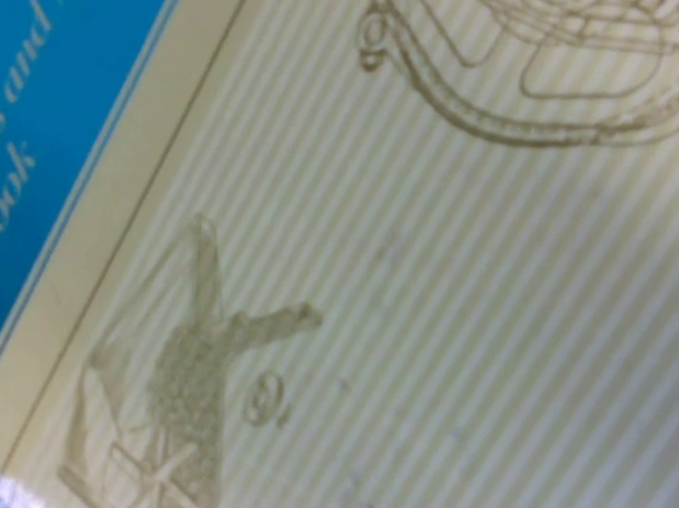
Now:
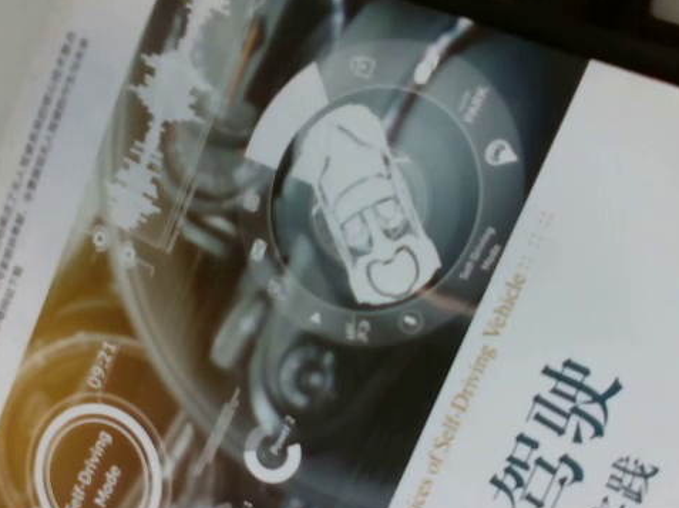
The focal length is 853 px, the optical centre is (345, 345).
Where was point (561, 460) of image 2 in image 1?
out of view
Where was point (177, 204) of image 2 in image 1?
out of view
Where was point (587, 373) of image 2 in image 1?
out of view
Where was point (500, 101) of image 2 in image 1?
out of view
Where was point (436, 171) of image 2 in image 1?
out of view
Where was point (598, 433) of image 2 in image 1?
out of view
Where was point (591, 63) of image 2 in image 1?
out of view
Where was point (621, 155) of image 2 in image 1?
out of view
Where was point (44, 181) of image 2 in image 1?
out of view
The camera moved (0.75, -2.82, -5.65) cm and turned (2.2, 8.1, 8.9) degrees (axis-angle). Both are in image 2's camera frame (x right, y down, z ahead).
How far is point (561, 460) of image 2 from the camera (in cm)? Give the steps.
In image 1: out of view, so can't triangulate
Depth ≈ 18.2 cm
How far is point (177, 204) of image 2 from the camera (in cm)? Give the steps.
In image 1: out of view, so can't triangulate
Depth ≈ 21.6 cm
